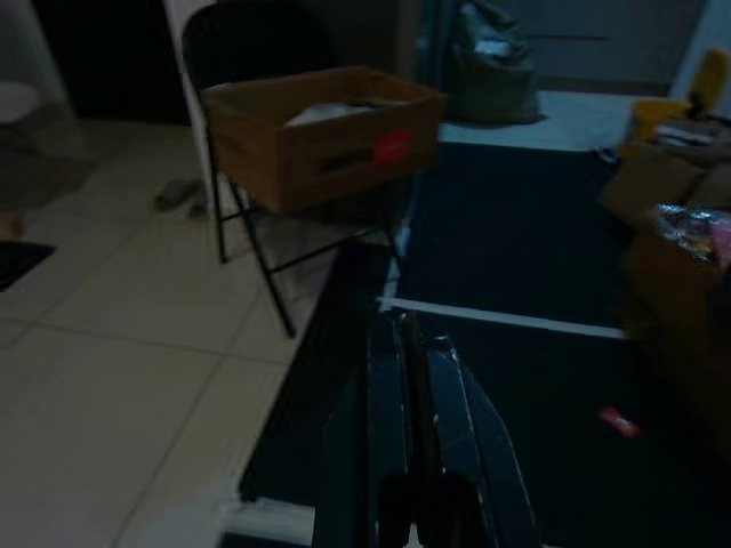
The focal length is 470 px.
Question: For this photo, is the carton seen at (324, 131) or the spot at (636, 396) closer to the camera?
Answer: The carton seen at (324, 131) sits closer.

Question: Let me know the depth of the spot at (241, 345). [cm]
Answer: It's 116.0 cm away.

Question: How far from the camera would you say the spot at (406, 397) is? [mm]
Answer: Its depth is about 77 mm.

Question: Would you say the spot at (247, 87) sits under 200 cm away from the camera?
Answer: Yes

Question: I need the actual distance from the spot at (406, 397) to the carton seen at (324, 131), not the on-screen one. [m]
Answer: Around 0.850 m.

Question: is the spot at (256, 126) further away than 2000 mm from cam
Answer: No

